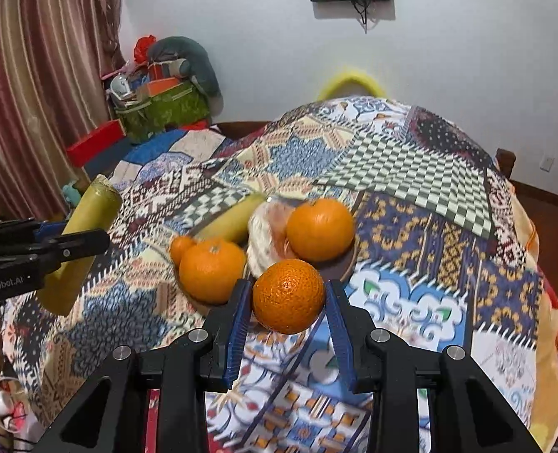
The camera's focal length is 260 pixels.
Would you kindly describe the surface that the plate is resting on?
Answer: It is resting on a colourful, patchwork-patterned fabric cover.
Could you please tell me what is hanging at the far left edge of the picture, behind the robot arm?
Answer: A brownish curtain
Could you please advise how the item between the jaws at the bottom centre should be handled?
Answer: Hold it gently but securely so that it isn't squashed or dropped.
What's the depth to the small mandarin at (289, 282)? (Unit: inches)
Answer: ~4.4 in
